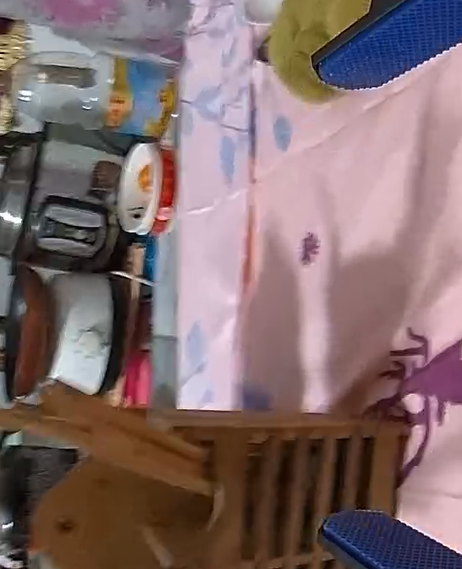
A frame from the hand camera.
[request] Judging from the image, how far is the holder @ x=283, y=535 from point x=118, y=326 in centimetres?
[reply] 65.4 cm.
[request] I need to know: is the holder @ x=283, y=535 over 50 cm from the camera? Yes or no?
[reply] No.
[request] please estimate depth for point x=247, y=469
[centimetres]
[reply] 24.2 cm.
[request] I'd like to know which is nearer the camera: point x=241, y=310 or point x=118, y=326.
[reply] Point x=241, y=310.
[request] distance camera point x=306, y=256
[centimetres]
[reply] 38.4 cm.
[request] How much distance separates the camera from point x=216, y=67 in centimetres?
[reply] 55.8 cm.
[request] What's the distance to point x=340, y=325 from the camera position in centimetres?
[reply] 34.1 cm.
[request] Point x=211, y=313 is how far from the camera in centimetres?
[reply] 52.8 cm.
